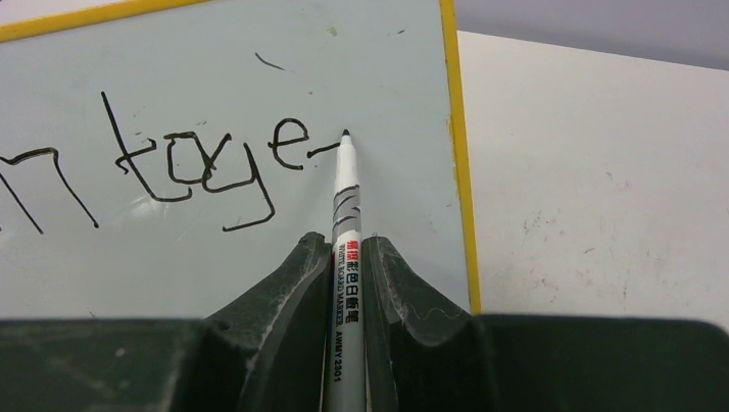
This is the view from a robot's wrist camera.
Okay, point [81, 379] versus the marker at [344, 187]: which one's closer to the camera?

It's point [81, 379].

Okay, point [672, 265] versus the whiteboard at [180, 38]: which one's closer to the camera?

It's the whiteboard at [180, 38].

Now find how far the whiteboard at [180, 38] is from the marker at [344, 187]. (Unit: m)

The distance is about 0.089 m.

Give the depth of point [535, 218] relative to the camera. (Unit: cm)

Approximately 38.6 cm.

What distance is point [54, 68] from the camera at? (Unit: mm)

I'd say 167 mm.

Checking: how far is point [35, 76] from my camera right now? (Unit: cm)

It's 16.7 cm away.

